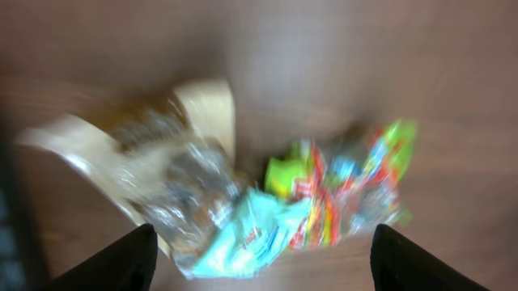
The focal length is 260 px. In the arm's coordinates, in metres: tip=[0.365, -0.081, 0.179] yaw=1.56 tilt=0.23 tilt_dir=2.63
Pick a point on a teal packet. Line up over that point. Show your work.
Teal packet: pixel (252, 239)
Spot straight below the gripper: (239, 133)
Gap right in the picture: about 0.010 m
Gap up in the picture: about -0.094 m
Picture right, in the arm's axes = (cos(yaw), sin(yaw)) = (cos(1.56), sin(1.56)) = (0.011, 1.000)
Picture up, in the arm's axes = (-sin(yaw), cos(yaw)) = (-1.000, 0.011)
Move = gap right * picture right + gap up * picture up = 0.010 * (0.011, 1.000) + (-0.094) * (-1.000, 0.011) = (0.094, 0.009) m
New position = tip + move = (0.365, -0.081) + (0.094, 0.009) = (0.459, -0.072) m
Length of the move = sqrt(0.094^2 + 0.009^2) = 0.094 m
Lined up before the move (within 0.02 m)? 0.094 >= 0.02, so no
